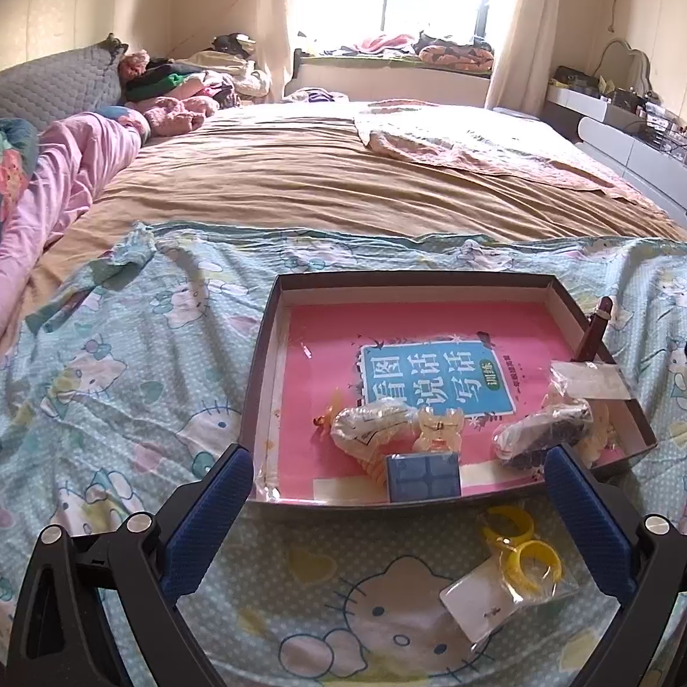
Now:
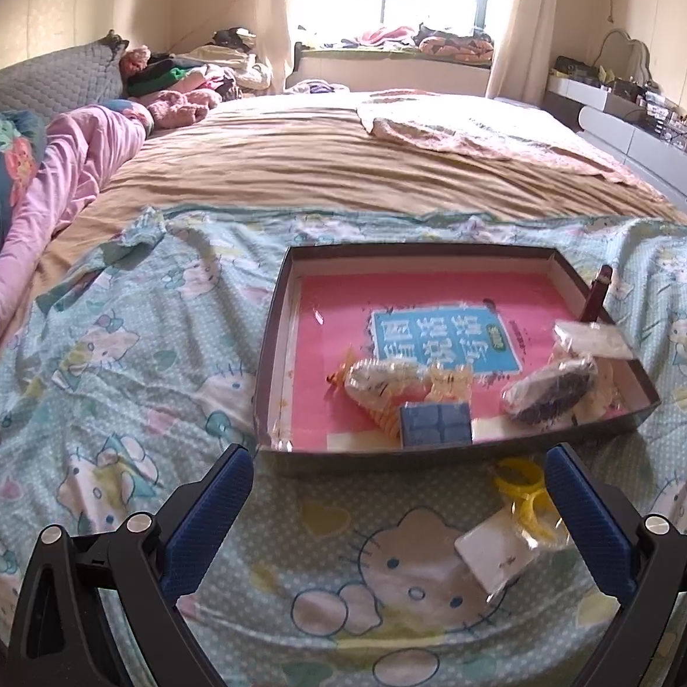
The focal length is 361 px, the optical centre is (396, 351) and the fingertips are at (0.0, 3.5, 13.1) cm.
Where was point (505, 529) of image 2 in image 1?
[492, 580]
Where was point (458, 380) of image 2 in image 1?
[448, 427]
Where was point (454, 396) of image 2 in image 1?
[443, 441]
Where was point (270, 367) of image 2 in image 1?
[256, 406]
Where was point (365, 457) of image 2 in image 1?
[352, 509]
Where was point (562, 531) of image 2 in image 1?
[548, 582]
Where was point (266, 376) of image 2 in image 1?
[252, 416]
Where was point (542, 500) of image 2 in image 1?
[531, 550]
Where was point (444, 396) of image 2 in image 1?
[434, 442]
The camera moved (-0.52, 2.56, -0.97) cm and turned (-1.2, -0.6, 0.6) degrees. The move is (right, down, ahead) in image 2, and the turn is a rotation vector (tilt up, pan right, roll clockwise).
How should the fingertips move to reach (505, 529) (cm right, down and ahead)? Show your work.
In image 1: (492, 580)
Lens distortion: too large to triangulate
Estimated depth ≈ 19.2 cm
Right of the camera ≈ 6.6 cm
Down from the camera ≈ 10.8 cm
From the fingertips = (right, down, depth) - fingertips = (6.6, 10.8, 19.2) - (0.0, 3.5, 13.1) = (6.6, 7.3, 6.1) cm
If I closed now, would that point be between the fingertips? no
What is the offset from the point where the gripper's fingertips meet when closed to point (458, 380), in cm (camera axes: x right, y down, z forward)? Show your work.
In image 1: (448, 427)
Lens distortion: small
With the camera's turn undone = (448, 427) rotated by (1.2, 0.6, -0.6) degrees = (452, 419)
Disparity in y = 419 - 380 = 39 px
Pixels from centre = 419 - 351 = 68 px
Depth = (focal length * move down - pixels from centre * move ahead) / disparity = (361 * 2.56 - 68 * (-0.97)) / 39 = (924.16 - (-65.96)) / 39 = 990.12 / 39 = 25.4 cm
Right of the camera = (x - centre x) * depth / focal length = (458 - 396) * 25.4 / 361 = 4.4 cm
Down from the camera = (y - centre y) * depth / focal length = (380 - 351) * 25.4 / 361 = 2.0 cm
From the fingertips = (right, down, depth) - fingertips = (4.4, 2.0, 25.4) - (0.0, 3.5, 13.1) = (4.4, -1.5, 12.3) cm
If I closed now, would that point be between the fingertips? no
